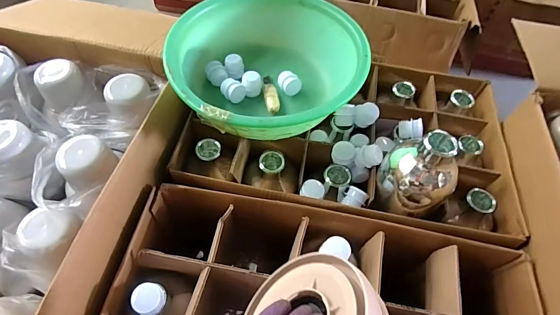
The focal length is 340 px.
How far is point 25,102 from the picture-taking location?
2.029 feet

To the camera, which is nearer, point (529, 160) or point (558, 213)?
point (558, 213)

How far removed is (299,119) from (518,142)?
412mm

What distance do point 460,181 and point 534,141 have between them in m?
0.133

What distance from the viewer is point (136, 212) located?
20.89 inches

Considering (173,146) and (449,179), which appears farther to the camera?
(173,146)

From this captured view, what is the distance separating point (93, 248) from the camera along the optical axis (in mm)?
466

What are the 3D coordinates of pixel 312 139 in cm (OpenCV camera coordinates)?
(6.1, -3.4, 65.7)

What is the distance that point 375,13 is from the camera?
2.957ft

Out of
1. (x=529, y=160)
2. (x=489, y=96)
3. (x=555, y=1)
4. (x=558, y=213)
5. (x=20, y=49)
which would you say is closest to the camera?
(x=558, y=213)

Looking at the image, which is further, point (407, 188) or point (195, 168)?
point (195, 168)

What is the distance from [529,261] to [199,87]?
0.630m

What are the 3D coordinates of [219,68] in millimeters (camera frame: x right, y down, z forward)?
(-122, -176, 679)

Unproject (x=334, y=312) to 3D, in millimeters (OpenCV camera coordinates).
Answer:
(43, 123, 276)

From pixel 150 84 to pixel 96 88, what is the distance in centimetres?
10.9

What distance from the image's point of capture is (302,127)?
58.5 centimetres

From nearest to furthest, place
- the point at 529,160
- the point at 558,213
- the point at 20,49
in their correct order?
the point at 558,213
the point at 529,160
the point at 20,49

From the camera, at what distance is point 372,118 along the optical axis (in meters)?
0.662

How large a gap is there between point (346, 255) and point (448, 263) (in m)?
0.165

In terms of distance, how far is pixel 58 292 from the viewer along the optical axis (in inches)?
15.87

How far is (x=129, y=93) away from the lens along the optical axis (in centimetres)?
60.5

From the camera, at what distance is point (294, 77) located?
677mm

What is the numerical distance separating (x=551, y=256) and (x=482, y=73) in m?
1.139
